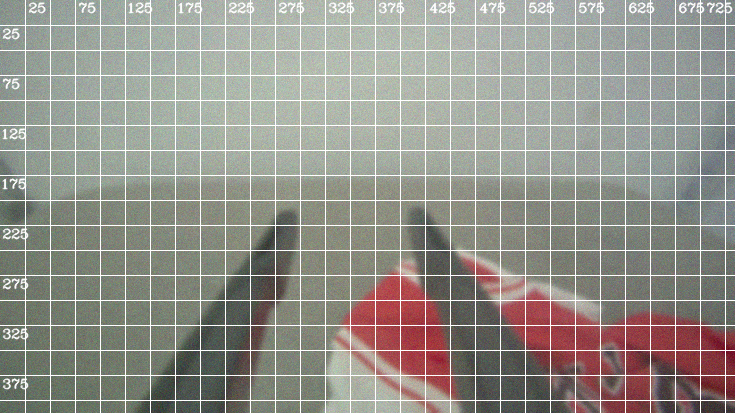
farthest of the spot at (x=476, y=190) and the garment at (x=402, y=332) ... The spot at (x=476, y=190).
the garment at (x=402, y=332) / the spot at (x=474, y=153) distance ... 59.3cm.
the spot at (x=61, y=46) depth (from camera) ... 48.0cm.
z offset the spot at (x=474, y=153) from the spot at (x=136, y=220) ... 35.6cm.
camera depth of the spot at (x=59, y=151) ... 57.4cm.
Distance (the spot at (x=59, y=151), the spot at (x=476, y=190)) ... 86.3cm.
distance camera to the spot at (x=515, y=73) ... 62.4cm.
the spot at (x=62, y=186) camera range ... 61.5cm.
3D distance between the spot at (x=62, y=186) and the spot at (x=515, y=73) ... 106.5cm.
